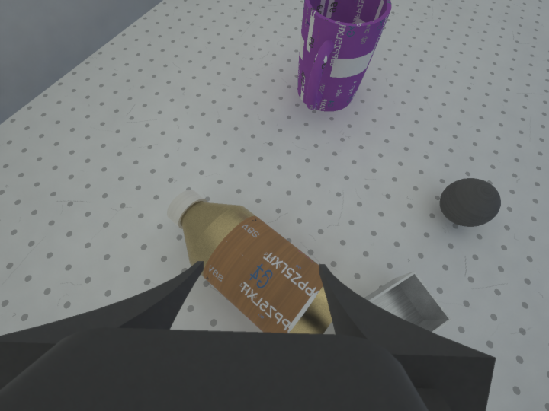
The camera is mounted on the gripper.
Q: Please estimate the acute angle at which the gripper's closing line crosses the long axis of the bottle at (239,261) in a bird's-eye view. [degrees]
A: Roughly 38°.
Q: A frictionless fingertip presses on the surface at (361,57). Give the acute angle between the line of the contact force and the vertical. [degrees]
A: Roughly 88°.
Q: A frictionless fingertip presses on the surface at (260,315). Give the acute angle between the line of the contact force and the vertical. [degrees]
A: Roughly 53°.
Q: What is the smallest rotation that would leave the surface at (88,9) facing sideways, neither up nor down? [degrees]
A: Roughly 0°.
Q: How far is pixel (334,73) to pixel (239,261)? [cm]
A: Roughly 20 cm.
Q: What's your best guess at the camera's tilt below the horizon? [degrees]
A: Roughly 65°.
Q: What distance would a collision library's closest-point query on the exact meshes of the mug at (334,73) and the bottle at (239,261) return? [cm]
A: Roughly 12 cm.
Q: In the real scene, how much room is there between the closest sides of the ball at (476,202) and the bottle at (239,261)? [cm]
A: Roughly 12 cm.
